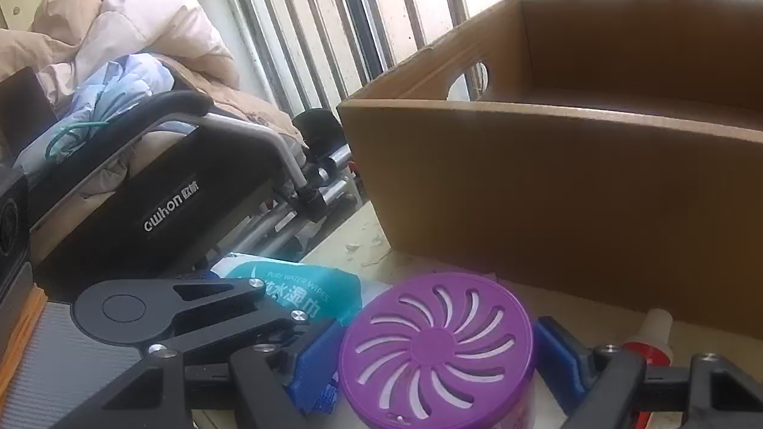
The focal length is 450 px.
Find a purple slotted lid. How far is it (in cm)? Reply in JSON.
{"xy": [437, 352], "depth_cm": 11.0}
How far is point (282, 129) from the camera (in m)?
0.862
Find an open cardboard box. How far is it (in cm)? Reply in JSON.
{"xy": [638, 212], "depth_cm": 21.0}
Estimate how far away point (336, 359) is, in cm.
11.3
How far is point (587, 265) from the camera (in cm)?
25.4
